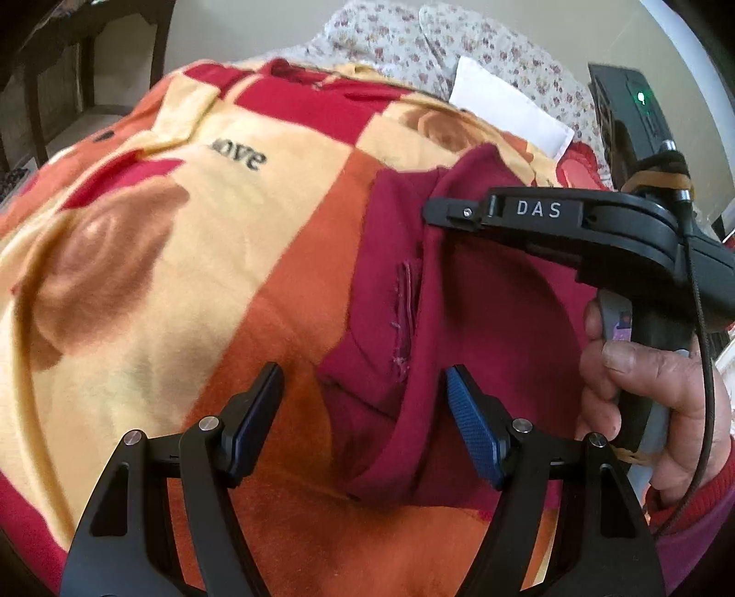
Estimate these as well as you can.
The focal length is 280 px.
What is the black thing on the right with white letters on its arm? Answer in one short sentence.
It is a hand-held gripper device.
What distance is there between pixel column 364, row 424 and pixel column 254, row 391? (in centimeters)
about 5.8 centimeters
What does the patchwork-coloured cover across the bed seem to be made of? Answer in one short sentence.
It seems to be made of soft, fleecy fabric.
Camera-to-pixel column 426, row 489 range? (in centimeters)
about 10.3 centimeters
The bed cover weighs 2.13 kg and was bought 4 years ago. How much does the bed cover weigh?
2.13 kg
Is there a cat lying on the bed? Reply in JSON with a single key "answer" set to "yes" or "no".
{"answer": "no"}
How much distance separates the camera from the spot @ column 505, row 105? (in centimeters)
about 56.4 centimeters
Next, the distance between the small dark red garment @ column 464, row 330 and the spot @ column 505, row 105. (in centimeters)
about 76.8 centimeters
